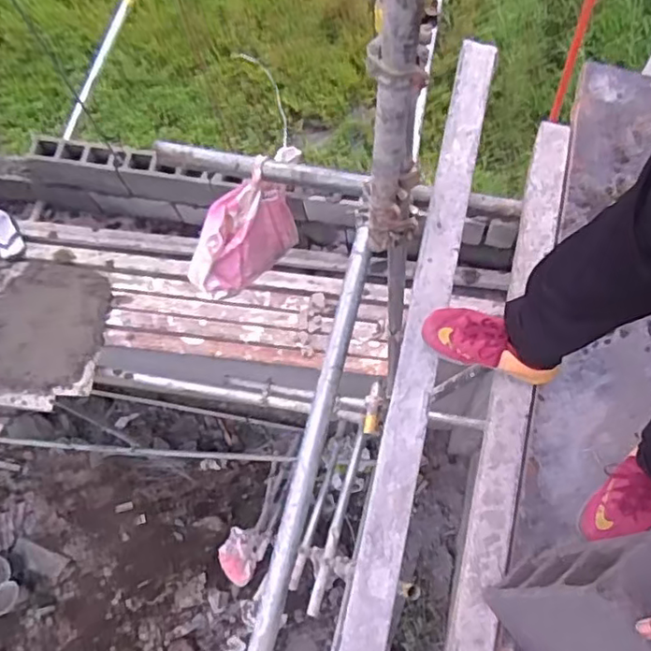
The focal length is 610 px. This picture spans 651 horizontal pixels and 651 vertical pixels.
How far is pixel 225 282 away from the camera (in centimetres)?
159.7

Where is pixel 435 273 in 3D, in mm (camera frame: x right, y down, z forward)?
(237, -109, 1285)

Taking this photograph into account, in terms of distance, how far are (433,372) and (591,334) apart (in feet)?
1.19

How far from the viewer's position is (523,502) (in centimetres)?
112.6

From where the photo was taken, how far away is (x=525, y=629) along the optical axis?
36.97 inches

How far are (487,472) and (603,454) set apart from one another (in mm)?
260

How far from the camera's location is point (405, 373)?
1212 millimetres

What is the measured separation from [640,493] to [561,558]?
26.3cm

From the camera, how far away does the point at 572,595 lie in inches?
28.87

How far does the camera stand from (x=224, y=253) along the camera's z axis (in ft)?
5.09

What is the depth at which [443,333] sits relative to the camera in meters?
1.19

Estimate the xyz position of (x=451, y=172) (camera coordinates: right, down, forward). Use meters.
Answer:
(0.290, -0.345, 1.388)

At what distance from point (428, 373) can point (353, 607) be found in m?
0.46

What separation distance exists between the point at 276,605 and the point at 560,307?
0.81 metres

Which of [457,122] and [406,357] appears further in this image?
[457,122]

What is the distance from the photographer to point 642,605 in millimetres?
684

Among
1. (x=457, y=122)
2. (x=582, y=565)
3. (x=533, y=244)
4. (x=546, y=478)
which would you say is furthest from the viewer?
(x=457, y=122)

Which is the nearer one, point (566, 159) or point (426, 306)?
point (426, 306)

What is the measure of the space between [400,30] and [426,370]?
61.9 cm

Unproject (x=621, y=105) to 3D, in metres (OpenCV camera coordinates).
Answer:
(0.727, -0.539, 1.454)

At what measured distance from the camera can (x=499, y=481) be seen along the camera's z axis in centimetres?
113.4

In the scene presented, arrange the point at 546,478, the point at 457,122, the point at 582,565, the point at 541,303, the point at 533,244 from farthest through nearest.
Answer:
the point at 457,122
the point at 533,244
the point at 546,478
the point at 541,303
the point at 582,565

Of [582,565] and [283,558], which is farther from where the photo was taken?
[283,558]
